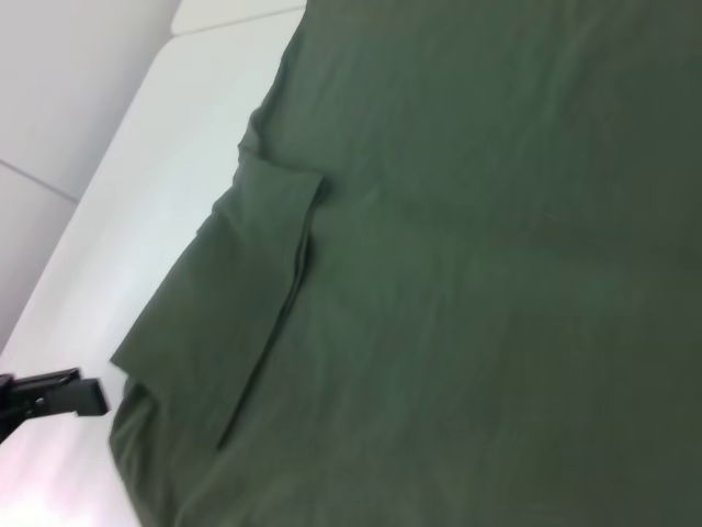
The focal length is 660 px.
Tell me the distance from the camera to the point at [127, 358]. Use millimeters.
490 millimeters

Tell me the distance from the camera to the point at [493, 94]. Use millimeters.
377 millimeters

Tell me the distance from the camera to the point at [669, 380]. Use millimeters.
248 millimeters

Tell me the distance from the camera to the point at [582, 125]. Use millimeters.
325 millimeters

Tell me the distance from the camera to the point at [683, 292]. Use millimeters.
258 millimeters

